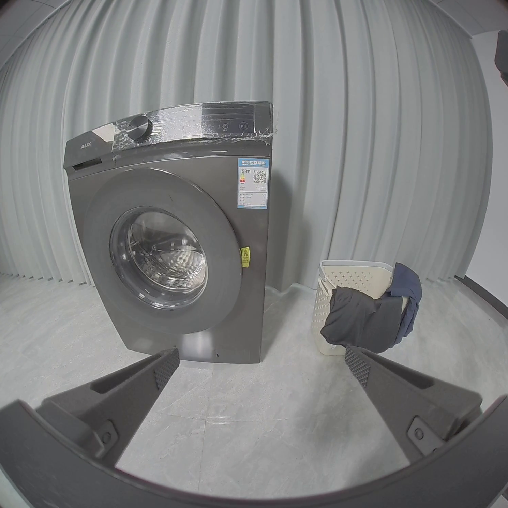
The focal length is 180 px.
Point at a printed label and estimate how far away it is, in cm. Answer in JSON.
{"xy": [253, 169], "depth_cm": 35.6}
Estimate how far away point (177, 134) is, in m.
0.308
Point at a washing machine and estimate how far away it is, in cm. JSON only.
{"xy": [168, 188], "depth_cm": 33.3}
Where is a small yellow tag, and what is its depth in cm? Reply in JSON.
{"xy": [246, 257], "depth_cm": 44.6}
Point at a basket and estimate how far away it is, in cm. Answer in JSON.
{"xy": [371, 279], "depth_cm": 79.1}
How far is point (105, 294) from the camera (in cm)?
45.6
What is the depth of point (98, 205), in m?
0.348
